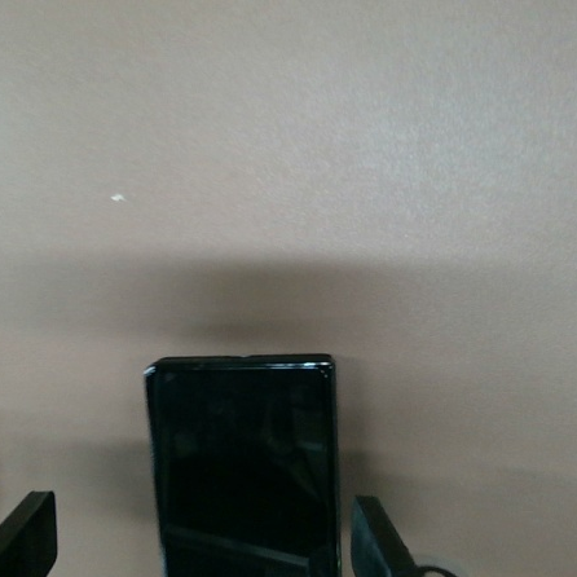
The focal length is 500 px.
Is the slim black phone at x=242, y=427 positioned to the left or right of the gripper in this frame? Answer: right
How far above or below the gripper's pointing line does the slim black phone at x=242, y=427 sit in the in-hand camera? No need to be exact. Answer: 1 in up
